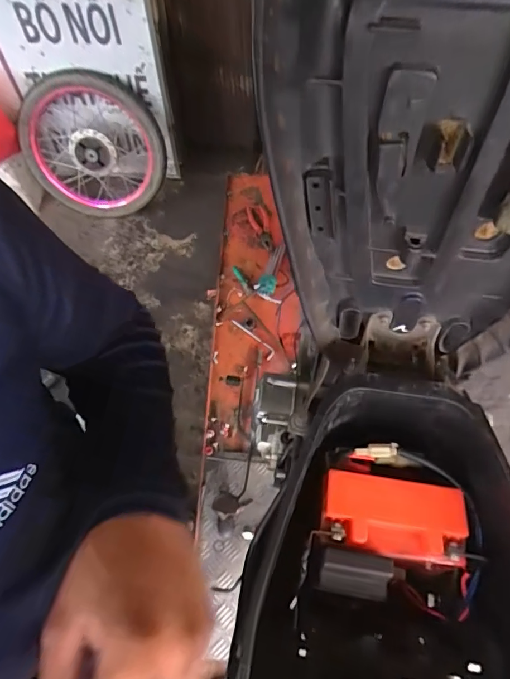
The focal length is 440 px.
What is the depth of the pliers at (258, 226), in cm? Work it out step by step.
Edges: (248, 206), (271, 251)
Actual size across the view ≈ 15.3 cm
Size in pixels = sqrt((271 - 248)^2 + (251 - 206)^2) = 51 px
Distance from the camera = focal length * actual size / size in pixels = 440 * 15.3 / 51 = 132.0 cm
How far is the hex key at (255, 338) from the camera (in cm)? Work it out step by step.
Edges: (231, 319), (270, 360)
Actual size across the view ≈ 15.2 cm
Size in pixels = sqrt((270 - 231)^2 + (360 - 319)^2) = 57 px
Distance from the camera = focal length * actual size / size in pixels = 440 * 15.2 / 57 = 117.3 cm
